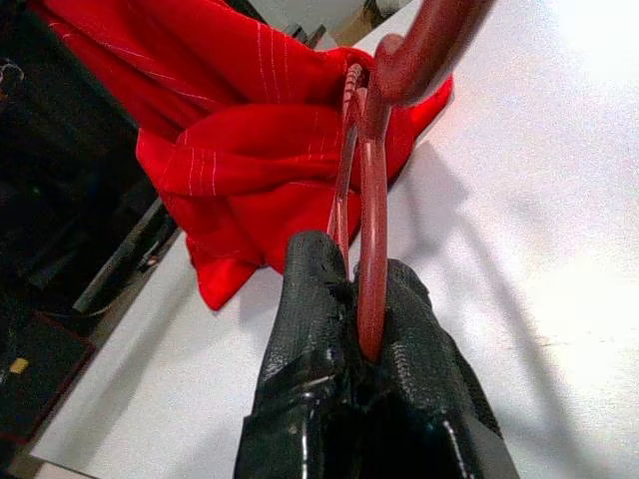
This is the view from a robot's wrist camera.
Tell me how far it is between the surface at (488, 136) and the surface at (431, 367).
20.8 cm
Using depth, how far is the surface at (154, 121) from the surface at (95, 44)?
5.1 cm
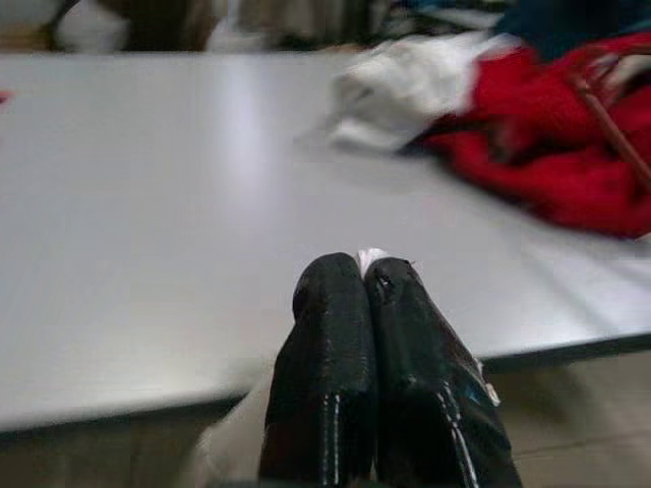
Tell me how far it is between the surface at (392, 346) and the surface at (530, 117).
32.3 cm
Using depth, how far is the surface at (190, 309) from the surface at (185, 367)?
3.8 cm
